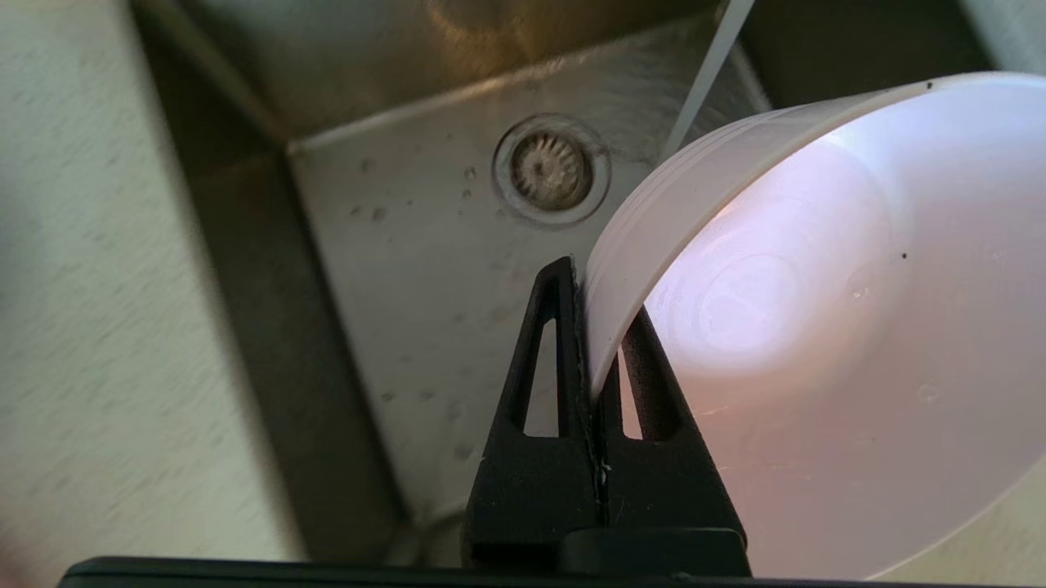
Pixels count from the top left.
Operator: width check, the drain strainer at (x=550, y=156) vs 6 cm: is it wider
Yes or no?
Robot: yes
